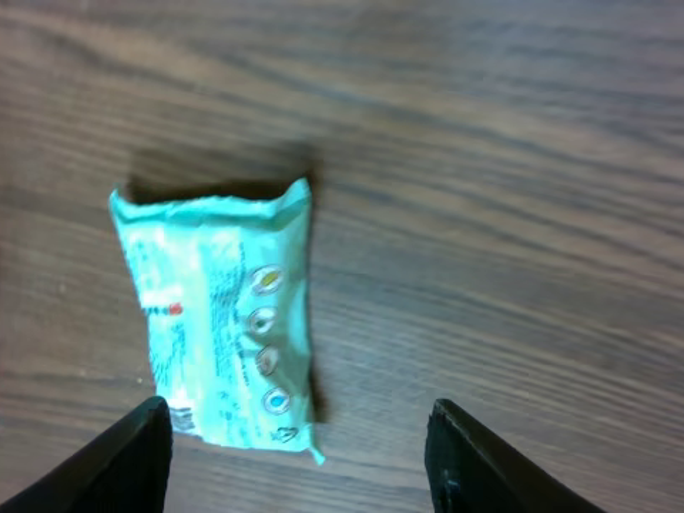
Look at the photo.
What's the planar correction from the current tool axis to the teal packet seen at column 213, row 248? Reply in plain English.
To point right at the teal packet, I need to shift 30 millimeters left and 4 millimeters up.
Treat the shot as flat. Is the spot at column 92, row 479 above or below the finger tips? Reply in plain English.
In the shot, the spot at column 92, row 479 is below the finger tips.
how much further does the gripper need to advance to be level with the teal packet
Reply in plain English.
In the pointing direction, the distance still to close between the jaws and the teal packet is 80 millimeters.
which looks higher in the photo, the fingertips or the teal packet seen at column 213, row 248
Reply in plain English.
In the photo, the teal packet seen at column 213, row 248 appears higher than the fingertips.
